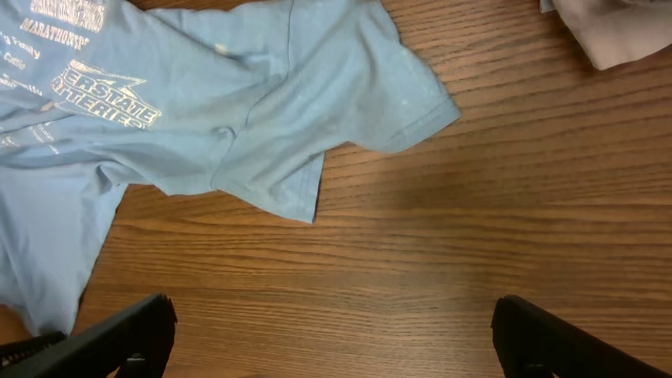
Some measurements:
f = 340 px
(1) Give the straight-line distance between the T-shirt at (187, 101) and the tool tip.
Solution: ~27.7 cm
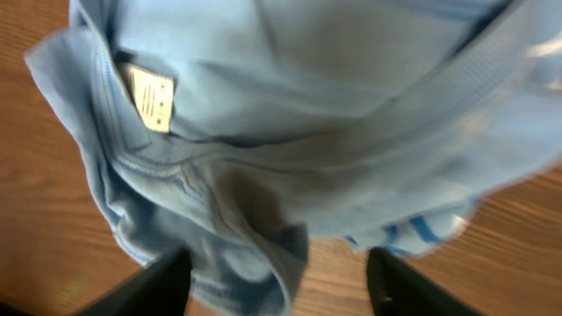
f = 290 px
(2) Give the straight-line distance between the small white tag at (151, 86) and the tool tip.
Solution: ~9.6 cm
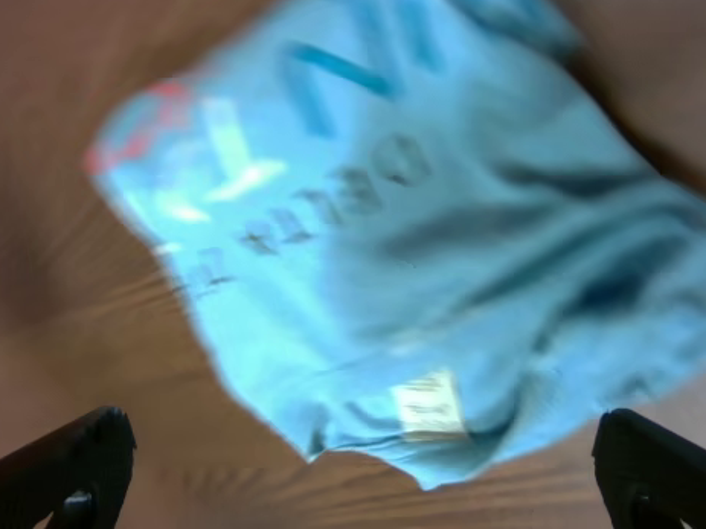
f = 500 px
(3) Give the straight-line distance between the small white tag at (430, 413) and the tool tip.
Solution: ~12.3 cm
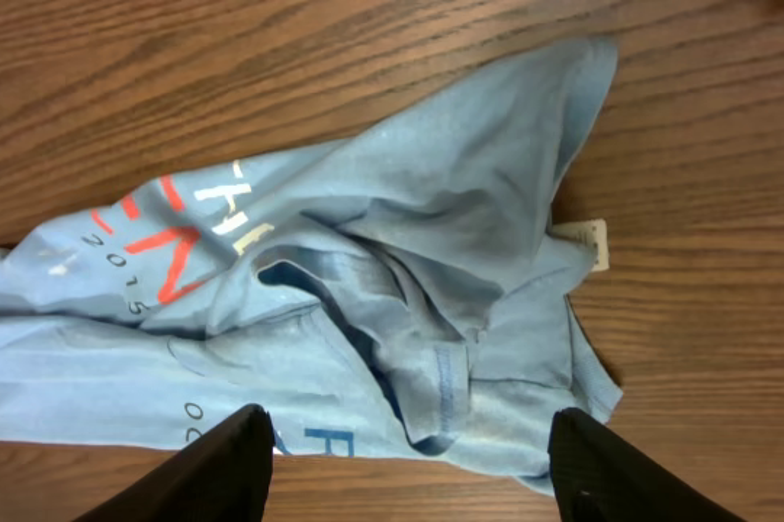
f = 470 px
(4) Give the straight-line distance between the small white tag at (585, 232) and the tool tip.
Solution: ~15.9 cm
